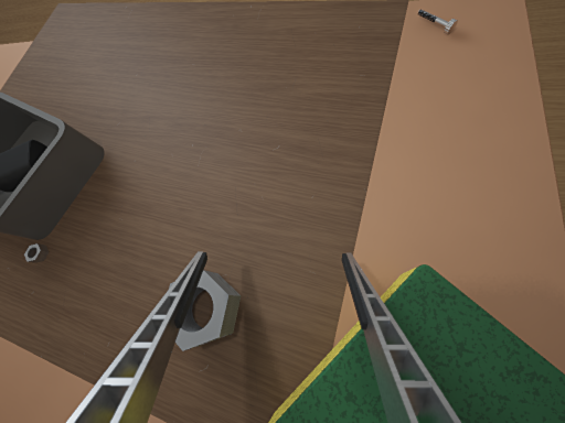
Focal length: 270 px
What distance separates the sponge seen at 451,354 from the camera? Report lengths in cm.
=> 10.6 cm.
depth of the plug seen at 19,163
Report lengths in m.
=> 0.220 m.
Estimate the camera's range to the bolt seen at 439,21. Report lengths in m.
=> 0.200 m.
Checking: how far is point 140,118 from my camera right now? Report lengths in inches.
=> 9.4 in.
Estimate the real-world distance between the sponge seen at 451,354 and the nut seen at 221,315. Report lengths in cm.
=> 11.0 cm.
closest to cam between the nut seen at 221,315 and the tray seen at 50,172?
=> The nut.
